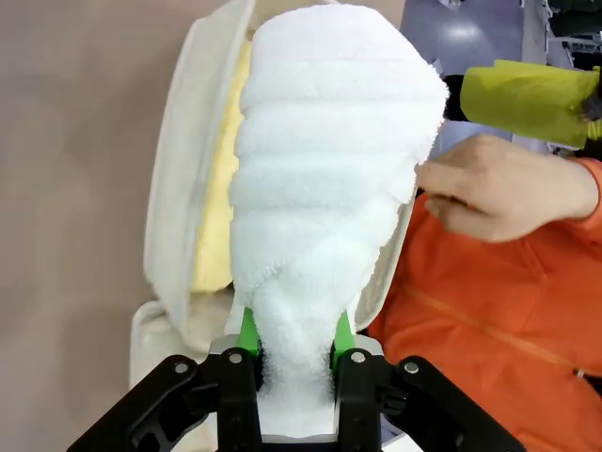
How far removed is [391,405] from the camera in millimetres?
97

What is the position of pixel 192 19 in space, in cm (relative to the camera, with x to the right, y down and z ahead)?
(-11.5, -22.3, 29.3)

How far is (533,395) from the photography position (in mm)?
399

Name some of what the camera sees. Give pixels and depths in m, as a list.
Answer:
- white towel (329, 198): 0.108 m

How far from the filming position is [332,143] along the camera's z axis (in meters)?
0.11

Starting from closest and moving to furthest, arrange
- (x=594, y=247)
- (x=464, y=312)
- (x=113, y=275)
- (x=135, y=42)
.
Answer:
(x=135, y=42), (x=113, y=275), (x=594, y=247), (x=464, y=312)

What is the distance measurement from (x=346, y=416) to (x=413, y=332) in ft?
1.76

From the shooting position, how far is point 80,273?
29.1cm

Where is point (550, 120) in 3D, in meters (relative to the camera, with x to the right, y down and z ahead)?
(0.992, -0.454, 1.054)

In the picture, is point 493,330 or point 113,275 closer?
point 113,275

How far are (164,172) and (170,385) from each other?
0.24 meters

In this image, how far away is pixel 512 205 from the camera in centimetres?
23.2

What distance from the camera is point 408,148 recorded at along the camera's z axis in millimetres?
107

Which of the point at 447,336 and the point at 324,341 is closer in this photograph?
the point at 324,341

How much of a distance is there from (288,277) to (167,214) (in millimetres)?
190

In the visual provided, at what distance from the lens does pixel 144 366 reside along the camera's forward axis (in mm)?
304

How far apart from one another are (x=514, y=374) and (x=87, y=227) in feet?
1.98

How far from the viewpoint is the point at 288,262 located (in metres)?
0.11
